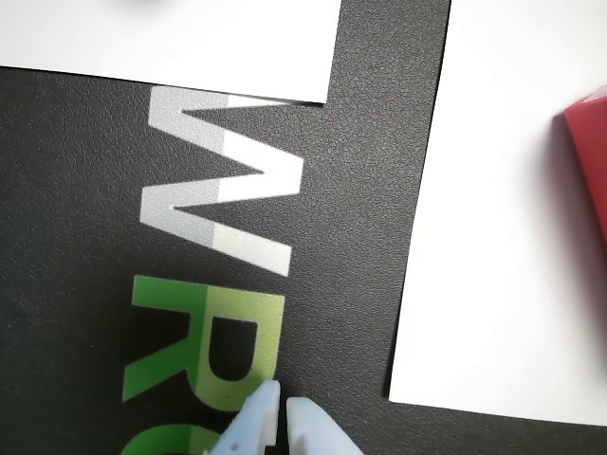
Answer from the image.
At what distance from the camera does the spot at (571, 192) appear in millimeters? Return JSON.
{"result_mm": 95}
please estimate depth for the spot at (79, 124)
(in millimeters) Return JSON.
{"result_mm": 95}
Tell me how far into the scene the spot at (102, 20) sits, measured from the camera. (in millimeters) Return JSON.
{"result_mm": 93}
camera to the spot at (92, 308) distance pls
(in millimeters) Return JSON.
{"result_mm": 100}
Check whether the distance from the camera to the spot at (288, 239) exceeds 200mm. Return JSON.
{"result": false}
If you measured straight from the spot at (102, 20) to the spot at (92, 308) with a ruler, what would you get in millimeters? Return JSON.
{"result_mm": 83}
